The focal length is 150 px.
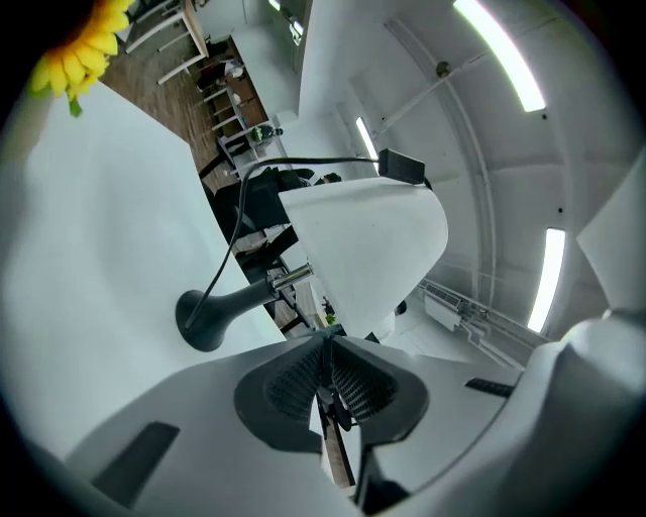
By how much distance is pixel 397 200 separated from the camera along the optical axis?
0.14 m

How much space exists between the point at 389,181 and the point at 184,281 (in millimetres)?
323

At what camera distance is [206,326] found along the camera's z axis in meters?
0.17

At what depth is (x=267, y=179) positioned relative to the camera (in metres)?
1.08

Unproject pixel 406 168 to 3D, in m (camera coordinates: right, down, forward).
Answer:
(0.082, -0.096, 0.132)

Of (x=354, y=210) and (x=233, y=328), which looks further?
(x=233, y=328)

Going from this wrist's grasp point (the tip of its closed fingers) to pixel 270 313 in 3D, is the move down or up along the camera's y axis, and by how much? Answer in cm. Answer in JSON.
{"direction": "down", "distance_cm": 37.8}

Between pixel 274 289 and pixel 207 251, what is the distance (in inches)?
8.46

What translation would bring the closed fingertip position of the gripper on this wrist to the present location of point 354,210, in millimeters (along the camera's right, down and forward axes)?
(17, -98, 18)

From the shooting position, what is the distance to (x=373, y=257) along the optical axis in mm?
122

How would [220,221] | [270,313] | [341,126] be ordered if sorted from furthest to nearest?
[341,126], [270,313], [220,221]

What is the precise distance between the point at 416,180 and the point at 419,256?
0.08 m

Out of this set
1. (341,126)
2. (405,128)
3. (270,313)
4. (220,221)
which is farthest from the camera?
(341,126)

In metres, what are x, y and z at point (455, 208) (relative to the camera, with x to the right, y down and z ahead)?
(2.228, -0.914, 2.081)

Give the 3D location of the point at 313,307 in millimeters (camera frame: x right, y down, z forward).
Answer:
(-143, 530, 1716)

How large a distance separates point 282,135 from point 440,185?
3.88m

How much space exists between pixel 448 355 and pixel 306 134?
19.724 ft

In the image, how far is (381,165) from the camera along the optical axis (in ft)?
0.43

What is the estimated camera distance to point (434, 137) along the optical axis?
1.77 m

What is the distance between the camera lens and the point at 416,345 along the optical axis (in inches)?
105.24

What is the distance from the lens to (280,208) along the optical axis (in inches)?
42.54

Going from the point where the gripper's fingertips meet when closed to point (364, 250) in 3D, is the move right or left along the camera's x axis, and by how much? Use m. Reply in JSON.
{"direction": "right", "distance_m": 0.024}

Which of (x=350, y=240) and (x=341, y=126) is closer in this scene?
(x=350, y=240)

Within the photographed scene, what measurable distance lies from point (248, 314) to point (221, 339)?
14.9 centimetres

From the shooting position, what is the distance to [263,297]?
0.657ft

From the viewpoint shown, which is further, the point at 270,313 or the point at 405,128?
the point at 405,128

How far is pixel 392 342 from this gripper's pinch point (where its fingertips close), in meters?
3.65
